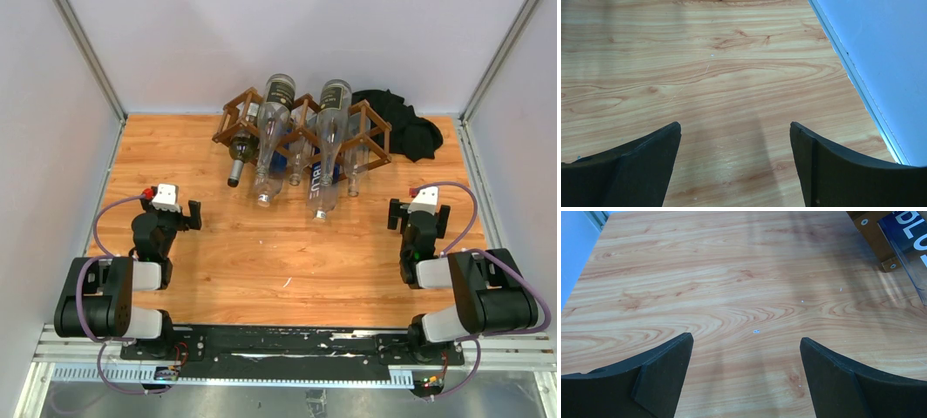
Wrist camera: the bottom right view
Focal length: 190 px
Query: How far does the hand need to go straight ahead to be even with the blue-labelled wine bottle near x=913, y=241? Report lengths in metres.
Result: around 0.121 m
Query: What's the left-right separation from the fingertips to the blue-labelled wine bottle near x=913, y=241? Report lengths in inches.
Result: 7.3 in right
